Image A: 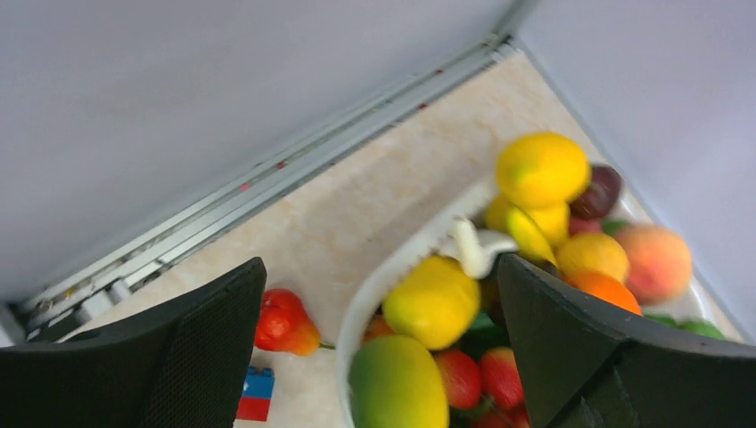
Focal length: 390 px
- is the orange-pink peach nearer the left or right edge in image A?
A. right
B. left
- A
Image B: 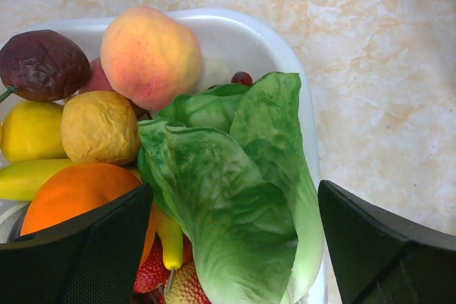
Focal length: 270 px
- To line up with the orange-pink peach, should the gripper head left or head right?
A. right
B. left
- B
